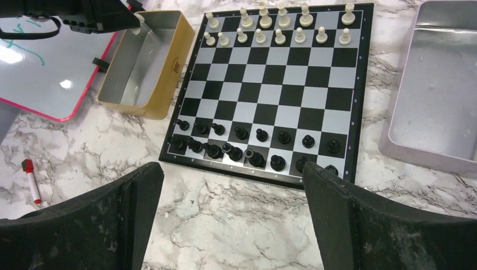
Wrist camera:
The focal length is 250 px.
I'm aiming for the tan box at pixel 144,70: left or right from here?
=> left
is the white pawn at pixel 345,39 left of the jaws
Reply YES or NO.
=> NO.
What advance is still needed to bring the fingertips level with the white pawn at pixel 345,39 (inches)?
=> 9
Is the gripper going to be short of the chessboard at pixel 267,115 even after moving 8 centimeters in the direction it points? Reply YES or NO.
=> YES.
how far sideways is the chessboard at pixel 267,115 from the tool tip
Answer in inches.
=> 2 to the right
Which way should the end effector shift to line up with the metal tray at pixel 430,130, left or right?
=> right
